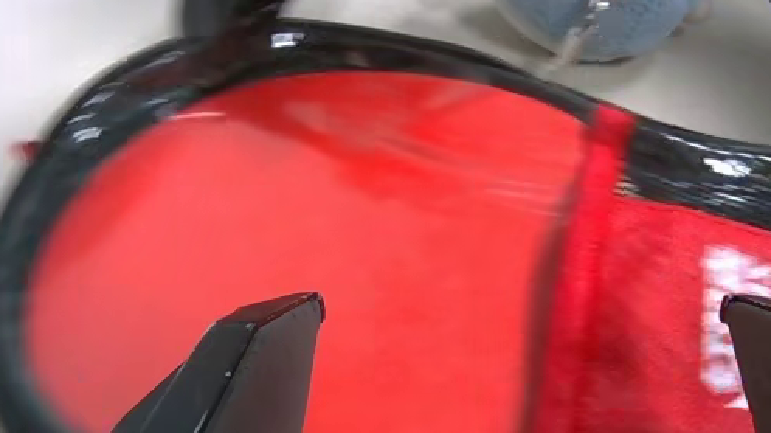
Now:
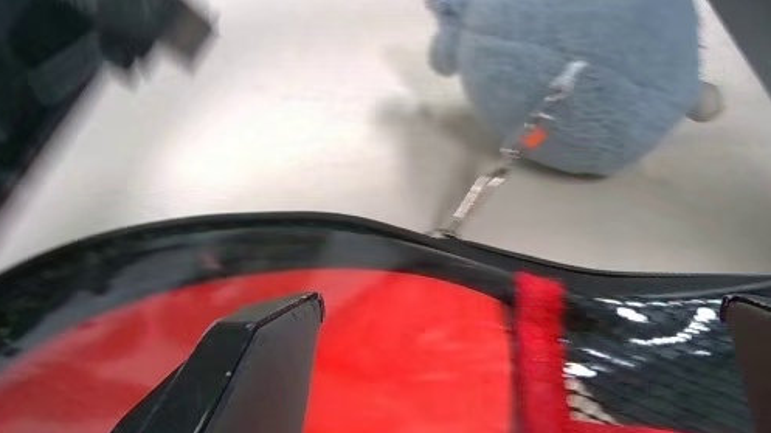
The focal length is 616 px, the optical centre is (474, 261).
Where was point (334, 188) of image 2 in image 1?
hidden
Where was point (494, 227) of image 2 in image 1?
hidden
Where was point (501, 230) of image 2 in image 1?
hidden
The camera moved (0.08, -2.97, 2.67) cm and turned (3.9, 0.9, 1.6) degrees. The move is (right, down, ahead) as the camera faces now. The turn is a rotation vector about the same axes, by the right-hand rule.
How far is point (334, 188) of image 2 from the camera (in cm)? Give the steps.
Match in image 1: hidden, so can't triangulate
Depth ≈ 24.6 cm
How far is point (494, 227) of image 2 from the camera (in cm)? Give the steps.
Match in image 1: hidden, so can't triangulate
Depth ≈ 22.3 cm
